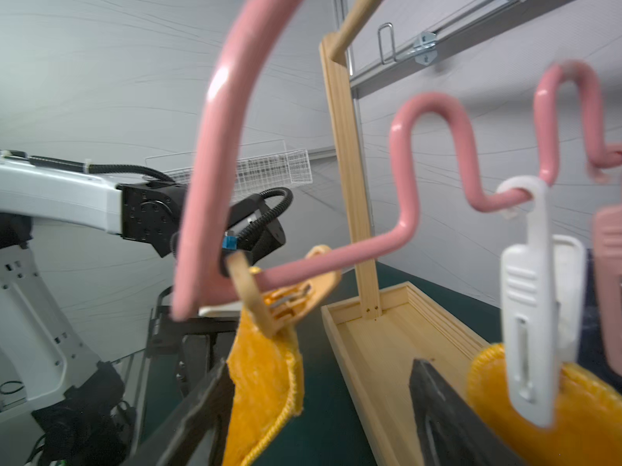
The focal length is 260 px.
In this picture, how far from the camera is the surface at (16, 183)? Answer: 29.8 centimetres
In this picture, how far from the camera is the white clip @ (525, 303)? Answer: 9.1 centimetres
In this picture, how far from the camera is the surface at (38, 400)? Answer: 35.0 centimetres
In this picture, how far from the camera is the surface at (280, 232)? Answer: 32.5 centimetres
